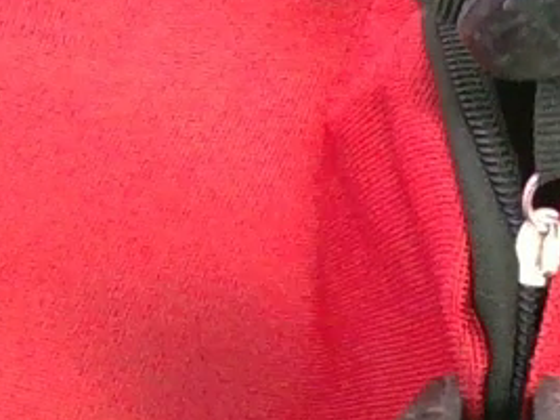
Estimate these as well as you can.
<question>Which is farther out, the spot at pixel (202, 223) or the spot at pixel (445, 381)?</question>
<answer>The spot at pixel (202, 223).</answer>
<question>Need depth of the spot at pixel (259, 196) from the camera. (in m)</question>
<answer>0.219 m.</answer>
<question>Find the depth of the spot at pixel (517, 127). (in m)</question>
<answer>0.122 m.</answer>
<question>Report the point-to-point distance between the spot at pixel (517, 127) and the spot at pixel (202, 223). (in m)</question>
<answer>0.112 m.</answer>
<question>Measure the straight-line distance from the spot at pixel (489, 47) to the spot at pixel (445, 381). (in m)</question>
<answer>0.052 m.</answer>
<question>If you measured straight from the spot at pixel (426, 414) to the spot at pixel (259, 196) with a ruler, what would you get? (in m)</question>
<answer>0.109 m.</answer>
